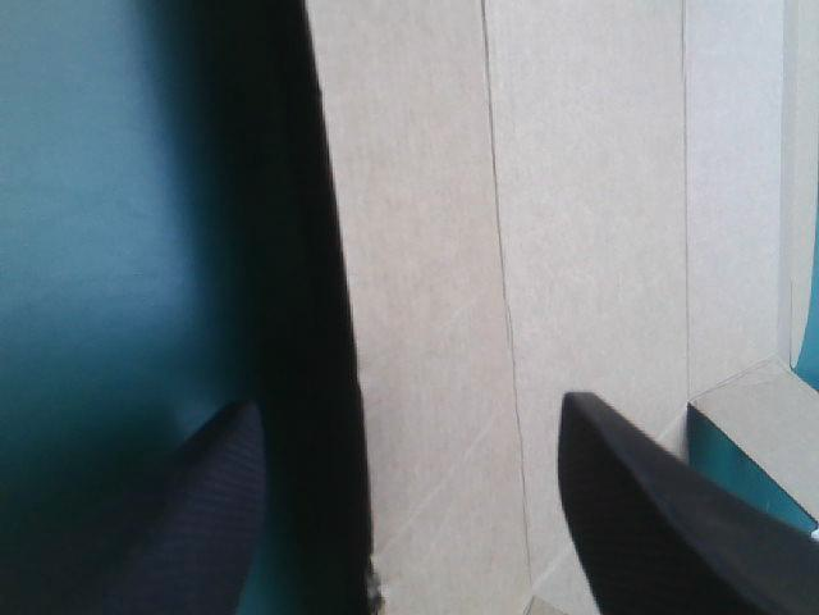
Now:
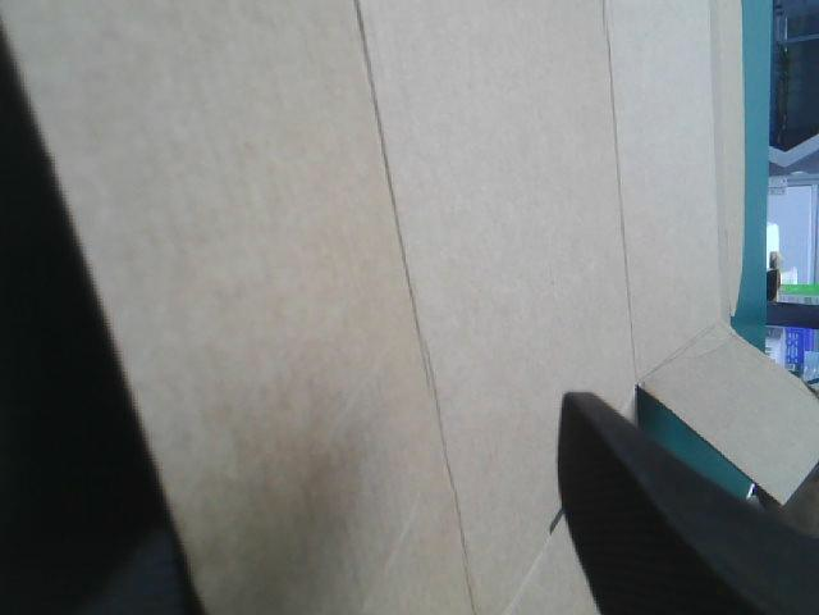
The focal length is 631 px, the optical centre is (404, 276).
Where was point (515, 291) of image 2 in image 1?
[584, 283]
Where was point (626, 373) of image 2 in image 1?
[679, 387]
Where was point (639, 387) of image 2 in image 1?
[690, 404]
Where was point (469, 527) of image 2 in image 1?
[528, 472]
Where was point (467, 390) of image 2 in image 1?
[538, 355]
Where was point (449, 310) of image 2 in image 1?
[529, 284]
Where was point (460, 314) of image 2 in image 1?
[537, 289]
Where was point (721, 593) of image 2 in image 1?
on the gripper
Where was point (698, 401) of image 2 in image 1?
[747, 424]
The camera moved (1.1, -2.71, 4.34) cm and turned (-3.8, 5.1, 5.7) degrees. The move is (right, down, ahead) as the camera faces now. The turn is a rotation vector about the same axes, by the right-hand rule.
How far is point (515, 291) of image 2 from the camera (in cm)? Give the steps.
In image 1: (584, 283)
Lens distortion: small
Without the rotation = (584, 283) rotated by (3.8, -5.1, -5.7) degrees = (523, 227)
Parallax in y = 227 − 291 = -64 px
Pixels from centre = 227 − 276 = -49 px
Depth = (focal length × move down − pixels from centre × move ahead) / parallax = (631 × (-2.71) − (-49) × 4.34) / (-64) = (-1710.01 − (-212.66)) / (-64) = -1497.35 / (-64) = 23.4 cm
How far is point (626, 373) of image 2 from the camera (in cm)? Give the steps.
In image 1: (679, 387)
Lens distortion: small
Without the rotation = (679, 387) rotated by (3.8, -5.1, -5.7) degrees = (620, 317)
Parallax in y = 317 − 373 = -56 px
Pixels from centre = 317 − 276 = 41 px
Depth = (focal length × move down − pixels from centre × move ahead) / parallax = (631 × (-2.71) − 41 × 4.34) / (-56) = (-1710.01 − 177.94) / (-56) = -1887.95 / (-56) = 33.7 cm
